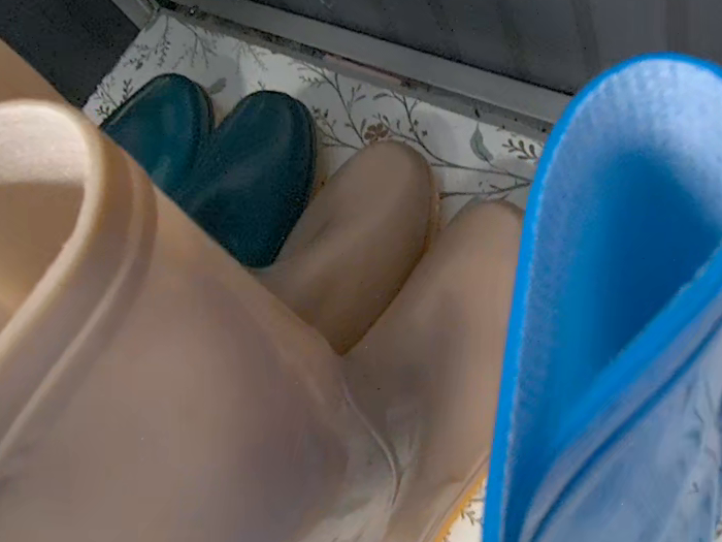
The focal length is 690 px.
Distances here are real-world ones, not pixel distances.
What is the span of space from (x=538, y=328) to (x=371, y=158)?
0.33m

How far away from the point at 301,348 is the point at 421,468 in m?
0.11

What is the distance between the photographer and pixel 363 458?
262 millimetres

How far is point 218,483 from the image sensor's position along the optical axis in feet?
0.63

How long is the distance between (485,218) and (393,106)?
0.467ft

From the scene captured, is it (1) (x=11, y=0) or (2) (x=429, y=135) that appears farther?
(1) (x=11, y=0)

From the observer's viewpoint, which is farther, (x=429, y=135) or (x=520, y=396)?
(x=429, y=135)

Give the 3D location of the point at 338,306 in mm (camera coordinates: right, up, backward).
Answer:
(-7, -15, -366)

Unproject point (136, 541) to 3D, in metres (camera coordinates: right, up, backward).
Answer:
(-0.047, -0.056, -0.176)

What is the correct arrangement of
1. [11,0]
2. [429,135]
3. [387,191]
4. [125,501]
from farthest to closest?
[11,0]
[429,135]
[387,191]
[125,501]

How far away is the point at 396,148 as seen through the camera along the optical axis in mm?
410

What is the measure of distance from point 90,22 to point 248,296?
531mm

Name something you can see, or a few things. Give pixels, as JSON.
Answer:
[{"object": "bright blue boot", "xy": [624, 293]}]

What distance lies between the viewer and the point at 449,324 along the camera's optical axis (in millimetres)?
338

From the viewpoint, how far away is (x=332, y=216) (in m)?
0.40

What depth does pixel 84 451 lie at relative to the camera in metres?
0.16

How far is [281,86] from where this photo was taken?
0.52 meters

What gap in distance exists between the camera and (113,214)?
0.467 ft
